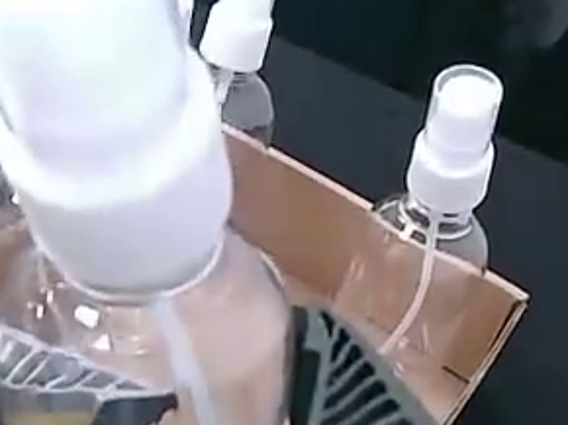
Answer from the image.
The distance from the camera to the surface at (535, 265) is 42 cm.
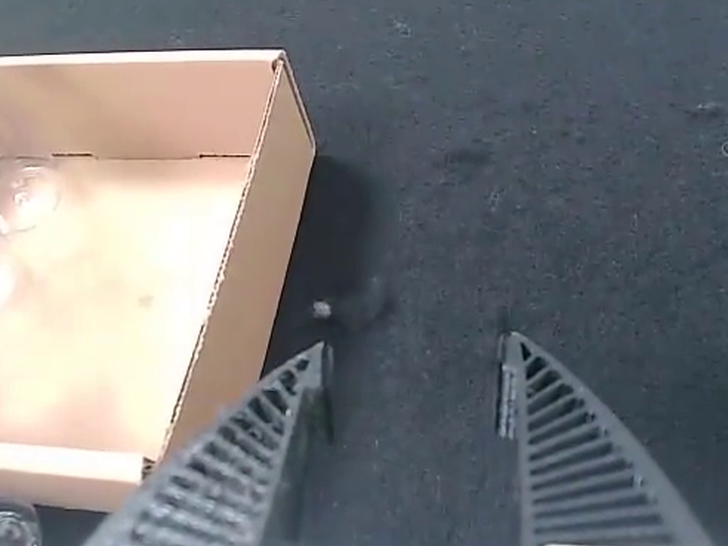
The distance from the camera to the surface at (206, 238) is 29 cm.
